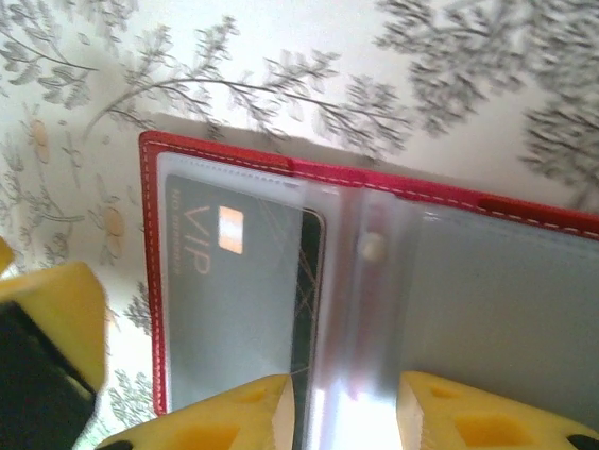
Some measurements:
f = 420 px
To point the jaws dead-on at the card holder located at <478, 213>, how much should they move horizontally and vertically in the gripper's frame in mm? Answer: right: 24 mm; up: 42 mm
